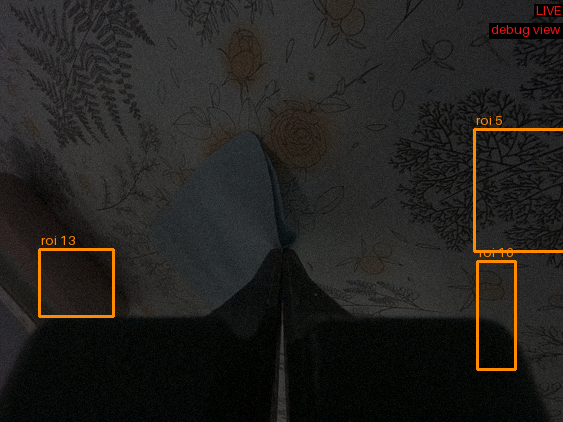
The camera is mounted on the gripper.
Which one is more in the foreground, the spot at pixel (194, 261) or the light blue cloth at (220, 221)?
The light blue cloth at (220, 221) is closer to the camera.
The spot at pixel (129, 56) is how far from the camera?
17.2 cm or so.
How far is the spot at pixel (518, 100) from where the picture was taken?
Roughly 10.1 cm from the viewpoint.
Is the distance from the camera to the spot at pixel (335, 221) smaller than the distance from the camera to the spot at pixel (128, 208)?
Yes.
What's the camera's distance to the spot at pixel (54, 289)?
It's roughly 26.0 cm from the lens.
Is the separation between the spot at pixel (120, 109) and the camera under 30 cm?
Yes.
